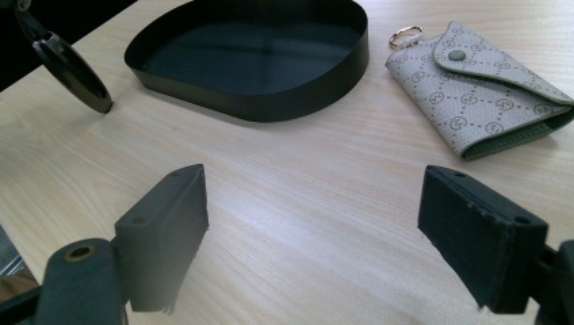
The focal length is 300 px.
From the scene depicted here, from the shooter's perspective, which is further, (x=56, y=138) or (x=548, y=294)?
(x=56, y=138)

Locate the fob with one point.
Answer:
[69,64]

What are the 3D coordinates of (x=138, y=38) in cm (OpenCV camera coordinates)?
(-18.7, -15.6, 37.0)

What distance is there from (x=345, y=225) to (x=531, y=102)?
125mm

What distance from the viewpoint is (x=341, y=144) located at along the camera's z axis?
0.687 ft

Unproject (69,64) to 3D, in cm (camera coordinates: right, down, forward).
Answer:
(-21.0, -9.5, 28.2)

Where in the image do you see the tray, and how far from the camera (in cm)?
[259, 103], 22.8 cm

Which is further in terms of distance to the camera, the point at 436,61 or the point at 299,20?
the point at 299,20

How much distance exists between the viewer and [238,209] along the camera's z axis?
19.8 centimetres

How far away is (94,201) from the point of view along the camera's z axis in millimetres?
240

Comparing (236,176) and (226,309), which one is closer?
(226,309)

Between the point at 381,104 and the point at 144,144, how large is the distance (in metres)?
0.211

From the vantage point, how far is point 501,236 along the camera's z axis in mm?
64

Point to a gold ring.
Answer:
(405, 33)

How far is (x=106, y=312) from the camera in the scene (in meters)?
0.046

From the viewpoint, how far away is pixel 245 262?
0.173 meters

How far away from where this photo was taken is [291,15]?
0.331 meters

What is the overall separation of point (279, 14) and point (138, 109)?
0.190 m

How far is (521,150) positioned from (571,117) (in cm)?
2.9

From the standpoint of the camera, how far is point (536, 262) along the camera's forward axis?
0.209 feet
